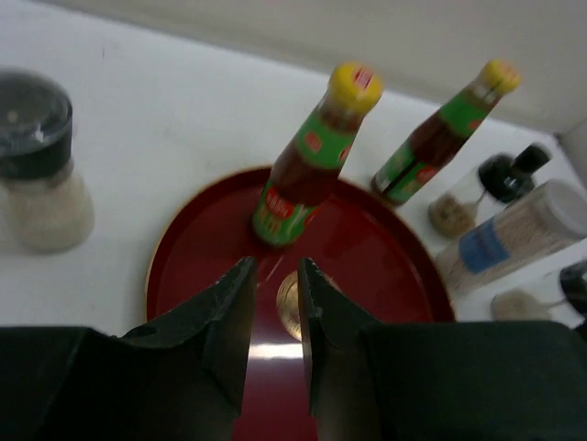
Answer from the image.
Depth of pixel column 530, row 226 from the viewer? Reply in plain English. Relative to the camera, pixel column 530, row 226 sits at a depth of 32.1 cm.
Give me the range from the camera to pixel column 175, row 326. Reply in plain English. The range from the camera to pixel column 175, row 326 is 7.7 cm.
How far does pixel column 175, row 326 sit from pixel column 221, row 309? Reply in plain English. As the crow flies, pixel column 221, row 309 to pixel column 175, row 326 is 1.6 cm.
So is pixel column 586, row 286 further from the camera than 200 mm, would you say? Yep
